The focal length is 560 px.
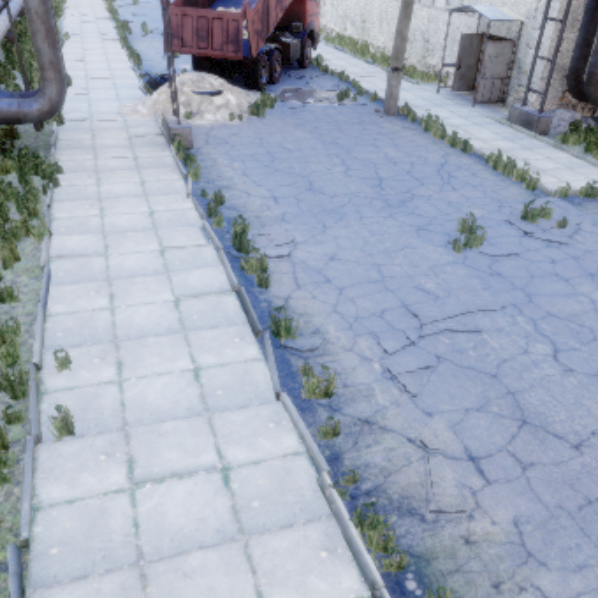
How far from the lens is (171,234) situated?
464 inches

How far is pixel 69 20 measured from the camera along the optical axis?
41612mm

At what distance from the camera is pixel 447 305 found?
9.63 m

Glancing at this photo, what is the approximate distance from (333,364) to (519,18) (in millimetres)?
19797

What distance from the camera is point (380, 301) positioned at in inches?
384

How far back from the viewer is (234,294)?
9.81 meters

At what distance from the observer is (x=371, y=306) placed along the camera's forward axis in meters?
9.58

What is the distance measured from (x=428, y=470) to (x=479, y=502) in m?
0.68

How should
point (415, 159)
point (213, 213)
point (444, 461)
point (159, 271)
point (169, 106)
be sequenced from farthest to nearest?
1. point (169, 106)
2. point (415, 159)
3. point (213, 213)
4. point (159, 271)
5. point (444, 461)

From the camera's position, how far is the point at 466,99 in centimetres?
2501

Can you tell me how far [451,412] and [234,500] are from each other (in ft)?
10.2

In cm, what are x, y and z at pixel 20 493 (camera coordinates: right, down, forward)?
(-297, 210, 591)

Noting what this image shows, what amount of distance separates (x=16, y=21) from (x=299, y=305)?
117 feet

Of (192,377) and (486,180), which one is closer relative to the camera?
(192,377)

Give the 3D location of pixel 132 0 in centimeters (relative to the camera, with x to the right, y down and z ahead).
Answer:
(-1381, -2448, 5302)

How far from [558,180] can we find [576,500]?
12.2 meters

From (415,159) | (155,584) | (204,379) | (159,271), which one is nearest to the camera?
(155,584)

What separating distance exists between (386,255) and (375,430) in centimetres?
516

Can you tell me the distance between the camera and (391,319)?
9.24m

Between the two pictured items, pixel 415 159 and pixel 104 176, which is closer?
pixel 104 176

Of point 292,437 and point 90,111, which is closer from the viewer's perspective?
point 292,437

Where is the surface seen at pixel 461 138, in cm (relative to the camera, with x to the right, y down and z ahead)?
(511, -483, 1824)

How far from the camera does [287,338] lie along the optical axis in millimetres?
8589
